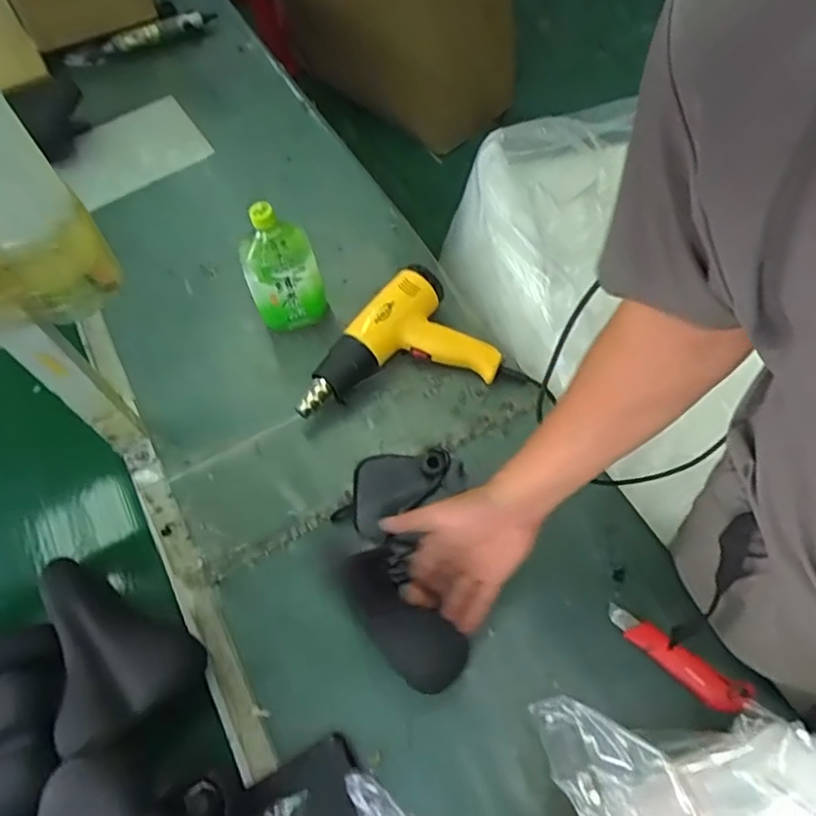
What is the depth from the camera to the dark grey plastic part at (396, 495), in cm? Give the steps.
Opposite edges: (357, 532), (446, 450)
Physical span parallel to the image plane: about 15.4 cm
Span in the image = sqrt((446 - 357)^2 + (532 - 450)^2) = 121 px
Focal length: about 630 px
Depth = focal length * physical span / span in the image = 630 * 15.4 / 121 = 80.2 cm
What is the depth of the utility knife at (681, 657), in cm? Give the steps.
Opposite edges: (609, 613), (750, 702)
Physical span parallel to the image plane: about 18.1 cm
Span in the image = sqrt((750 - 609)^2 + (702 - 613)^2) = 167 px
Depth = focal length * physical span / span in the image = 630 * 18.1 / 167 = 68.3 cm
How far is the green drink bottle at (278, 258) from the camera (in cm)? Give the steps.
Opposite edges: (257, 201), (300, 328)
Physical span parallel to the image plane: about 18.8 cm
Span in the image = sqrt((300 - 257)^2 + (328 - 201)^2) = 134 px
Depth = focal length * physical span / span in the image = 630 * 18.8 / 134 = 88.4 cm
